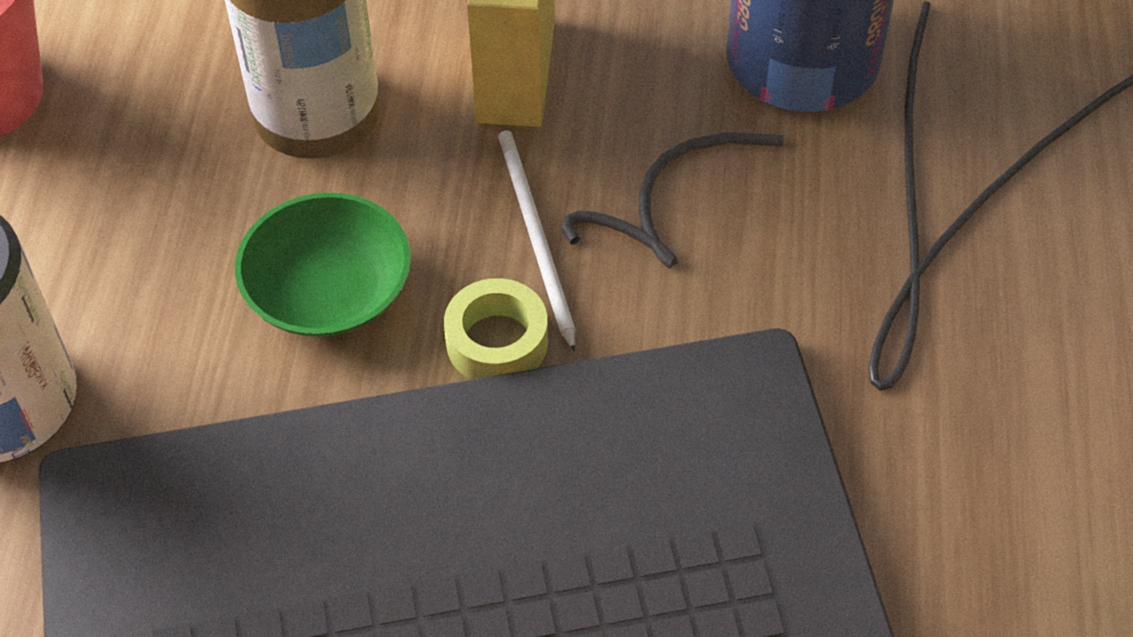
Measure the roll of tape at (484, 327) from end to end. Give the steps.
Real size ≈ 4.8 cm
Opposite edges: (445, 334), (546, 318)
Size in pixels = sqrt((546 - 445)^2 + (334 - 318)^2) = 102 px
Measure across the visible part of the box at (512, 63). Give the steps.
Real size ≈ 4.0 cm
Opposite edges: (472, 63), (549, 63)
Size in pixels = 549 - 472 = 77 px
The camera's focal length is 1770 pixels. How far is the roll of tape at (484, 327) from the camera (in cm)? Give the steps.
Distance = focal length * real size / size in pixels = 1770 * 4.8 / 102 = 83.3 cm
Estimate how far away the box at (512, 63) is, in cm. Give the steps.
Distance = focal length * real size / size in pixels = 1770 * 4.0 / 77 = 91.9 cm
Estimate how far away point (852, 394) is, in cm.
83.5
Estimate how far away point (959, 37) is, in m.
0.965
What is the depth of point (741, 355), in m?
0.834
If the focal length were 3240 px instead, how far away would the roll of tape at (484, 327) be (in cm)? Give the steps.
Distance = focal length * real size / size in pixels = 3240 * 4.8 / 102 = 152.5 cm
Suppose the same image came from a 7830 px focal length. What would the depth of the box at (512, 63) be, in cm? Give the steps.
Distance = focal length * real size / size in pixels = 7830 * 4.0 / 77 = 406.8 cm
